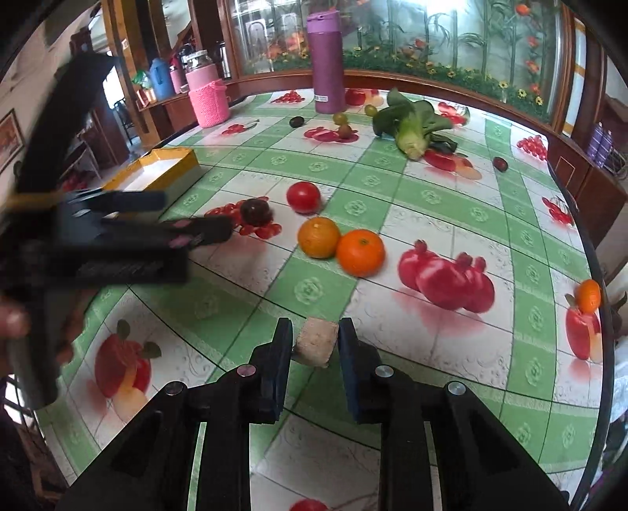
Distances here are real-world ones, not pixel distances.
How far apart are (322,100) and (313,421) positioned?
486mm

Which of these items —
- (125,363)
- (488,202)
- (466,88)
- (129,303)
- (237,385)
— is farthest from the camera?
(466,88)

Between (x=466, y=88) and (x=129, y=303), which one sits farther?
(x=466, y=88)

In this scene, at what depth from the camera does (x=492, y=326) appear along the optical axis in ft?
0.455

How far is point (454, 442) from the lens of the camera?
45 mm

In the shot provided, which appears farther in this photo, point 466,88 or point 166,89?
point 166,89

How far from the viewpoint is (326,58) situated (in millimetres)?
317

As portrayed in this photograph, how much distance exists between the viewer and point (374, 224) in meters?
0.209

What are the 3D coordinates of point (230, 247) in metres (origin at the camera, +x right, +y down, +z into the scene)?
(-0.073, -0.013, 0.207)

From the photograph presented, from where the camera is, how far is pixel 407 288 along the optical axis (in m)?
0.168

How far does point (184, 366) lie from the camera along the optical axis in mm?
143

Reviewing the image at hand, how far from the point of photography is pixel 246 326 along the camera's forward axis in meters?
0.161

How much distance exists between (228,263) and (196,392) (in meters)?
0.138

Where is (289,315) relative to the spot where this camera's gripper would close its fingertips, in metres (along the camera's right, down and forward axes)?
(-0.016, 0.000, 0.035)

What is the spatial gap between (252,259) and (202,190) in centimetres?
14.7

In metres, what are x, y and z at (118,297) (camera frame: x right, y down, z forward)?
(-0.193, 0.035, 0.183)

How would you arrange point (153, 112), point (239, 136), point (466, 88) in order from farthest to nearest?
point (153, 112) → point (466, 88) → point (239, 136)

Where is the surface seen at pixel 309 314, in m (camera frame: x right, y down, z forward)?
(-0.002, 0.036, 0.163)

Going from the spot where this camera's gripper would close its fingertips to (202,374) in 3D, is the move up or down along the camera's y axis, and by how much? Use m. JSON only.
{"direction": "down", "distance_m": 0.040}

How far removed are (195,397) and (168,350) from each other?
0.109 m

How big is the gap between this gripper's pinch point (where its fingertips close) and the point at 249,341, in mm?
53

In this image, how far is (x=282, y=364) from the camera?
0.276 ft

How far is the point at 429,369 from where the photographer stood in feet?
0.426

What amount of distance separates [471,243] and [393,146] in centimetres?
19.3

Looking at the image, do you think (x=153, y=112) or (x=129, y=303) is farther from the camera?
(x=153, y=112)

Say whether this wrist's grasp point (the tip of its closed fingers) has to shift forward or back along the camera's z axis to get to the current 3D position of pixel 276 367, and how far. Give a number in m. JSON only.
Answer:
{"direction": "back", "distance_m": 0.049}

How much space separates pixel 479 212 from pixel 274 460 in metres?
0.284
